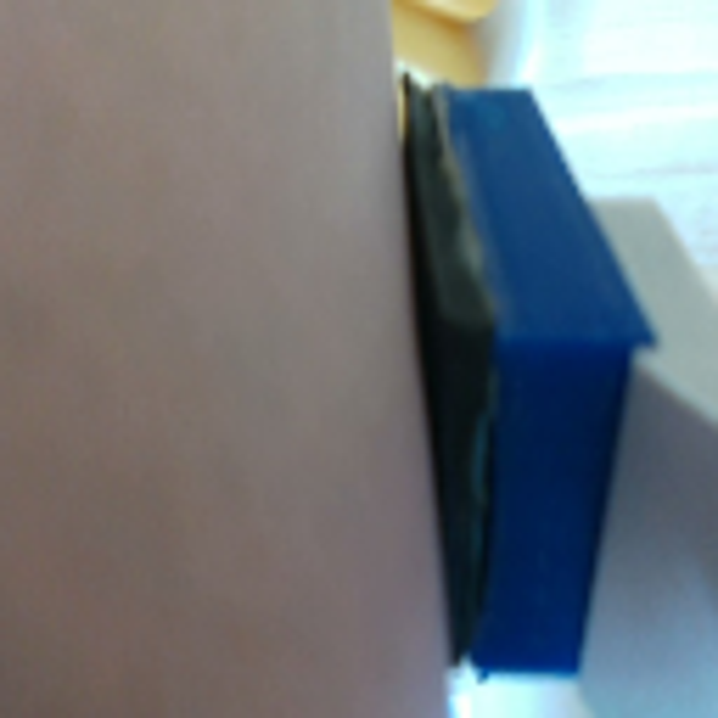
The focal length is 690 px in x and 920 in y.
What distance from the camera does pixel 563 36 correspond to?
0.301m

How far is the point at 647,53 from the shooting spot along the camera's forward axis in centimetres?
30.0

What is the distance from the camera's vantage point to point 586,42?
300 millimetres
